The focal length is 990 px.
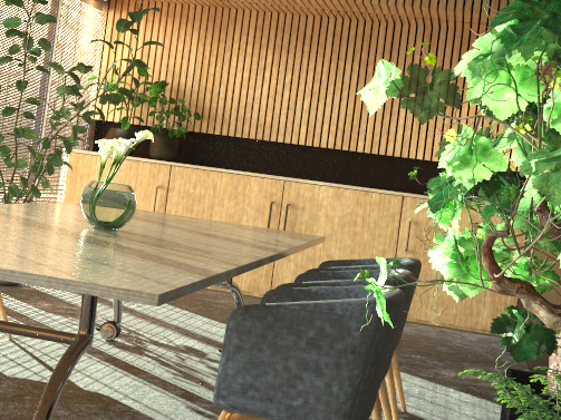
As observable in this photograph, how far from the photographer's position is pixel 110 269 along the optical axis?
3.55 m

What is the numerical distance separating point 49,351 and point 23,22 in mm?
3970

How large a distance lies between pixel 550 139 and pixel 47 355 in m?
5.42

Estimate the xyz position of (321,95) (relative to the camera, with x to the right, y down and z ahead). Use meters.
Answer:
(0.45, -1.26, 10.79)

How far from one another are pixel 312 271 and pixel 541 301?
356 centimetres

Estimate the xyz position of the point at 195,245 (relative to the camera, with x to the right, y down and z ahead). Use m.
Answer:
(-0.42, 0.18, 4.92)

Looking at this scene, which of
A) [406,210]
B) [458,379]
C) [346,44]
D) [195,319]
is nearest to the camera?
[458,379]

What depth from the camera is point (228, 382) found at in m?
3.83

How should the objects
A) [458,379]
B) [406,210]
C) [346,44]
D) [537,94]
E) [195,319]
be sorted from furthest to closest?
[346,44] → [406,210] → [195,319] → [458,379] → [537,94]

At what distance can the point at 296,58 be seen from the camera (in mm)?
10831

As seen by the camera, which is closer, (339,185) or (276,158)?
(339,185)

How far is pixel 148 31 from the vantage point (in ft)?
36.5

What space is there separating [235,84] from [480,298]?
349 cm

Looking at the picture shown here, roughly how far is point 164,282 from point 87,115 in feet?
18.4

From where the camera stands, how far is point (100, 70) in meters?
11.3

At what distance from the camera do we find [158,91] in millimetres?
10792

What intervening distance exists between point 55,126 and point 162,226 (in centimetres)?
411

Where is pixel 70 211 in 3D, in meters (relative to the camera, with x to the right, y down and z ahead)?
(-1.31, 0.01, 6.12)

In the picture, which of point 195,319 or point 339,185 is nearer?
point 195,319

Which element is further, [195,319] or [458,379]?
[195,319]

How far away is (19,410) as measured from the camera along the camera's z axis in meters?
4.95

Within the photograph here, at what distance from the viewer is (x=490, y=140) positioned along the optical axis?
4.94ft

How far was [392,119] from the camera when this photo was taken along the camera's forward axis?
35.0 feet
